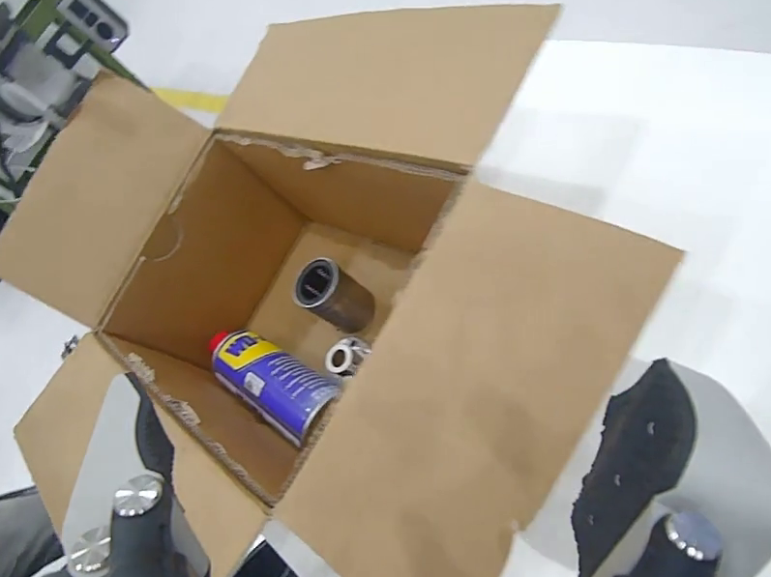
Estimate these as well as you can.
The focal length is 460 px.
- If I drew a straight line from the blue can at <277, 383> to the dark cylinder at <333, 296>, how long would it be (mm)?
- about 94 millimetres
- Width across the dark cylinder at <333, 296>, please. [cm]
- about 5 centimetres
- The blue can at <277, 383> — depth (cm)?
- about 42 centimetres
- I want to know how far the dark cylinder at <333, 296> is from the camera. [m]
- about 0.42 metres
